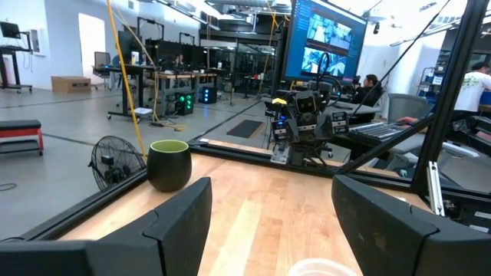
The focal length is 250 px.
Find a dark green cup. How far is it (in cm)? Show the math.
Position in the image: (169, 162)
Edges: (169, 139), (169, 192)
Apparent span = 192 - 139 = 53 px
Actual span ≈ 12.4 cm
Distance from the camera = focal length · actual span / apparent span = 250 · 12.4 / 53 = 58.5 cm
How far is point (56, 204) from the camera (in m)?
1.779
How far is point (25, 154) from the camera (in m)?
2.486
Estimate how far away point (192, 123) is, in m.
4.326
